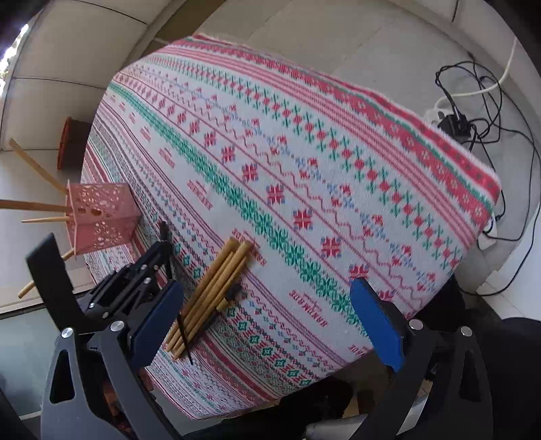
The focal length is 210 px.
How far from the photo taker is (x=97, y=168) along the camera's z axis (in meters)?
0.323

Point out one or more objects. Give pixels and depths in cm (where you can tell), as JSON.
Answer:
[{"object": "power strip", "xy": [434, 115]}, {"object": "black chopstick", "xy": [183, 333], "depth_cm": 22.8}, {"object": "pink holder", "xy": [101, 216], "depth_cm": 19.3}]

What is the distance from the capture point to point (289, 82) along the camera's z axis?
5.51 inches

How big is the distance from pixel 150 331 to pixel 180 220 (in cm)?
15.5

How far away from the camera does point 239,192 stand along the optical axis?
0.564ft

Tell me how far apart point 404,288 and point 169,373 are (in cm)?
40.2

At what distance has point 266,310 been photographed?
173 mm

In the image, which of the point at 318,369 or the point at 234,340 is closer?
the point at 318,369

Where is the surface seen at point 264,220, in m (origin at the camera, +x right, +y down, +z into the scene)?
(-0.002, -0.003, 0.165)

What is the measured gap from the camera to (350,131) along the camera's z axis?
0.125 metres

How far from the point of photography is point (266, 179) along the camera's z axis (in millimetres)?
159

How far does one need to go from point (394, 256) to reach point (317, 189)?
72mm

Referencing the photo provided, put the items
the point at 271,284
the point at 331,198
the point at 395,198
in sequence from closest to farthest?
the point at 395,198
the point at 331,198
the point at 271,284

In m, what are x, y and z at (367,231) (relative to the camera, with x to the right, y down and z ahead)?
(0.068, 0.005, 0.130)

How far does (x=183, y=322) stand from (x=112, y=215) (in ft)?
0.530

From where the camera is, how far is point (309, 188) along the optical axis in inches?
5.72

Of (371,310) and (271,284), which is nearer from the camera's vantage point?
(371,310)

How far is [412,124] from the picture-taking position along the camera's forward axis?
115mm
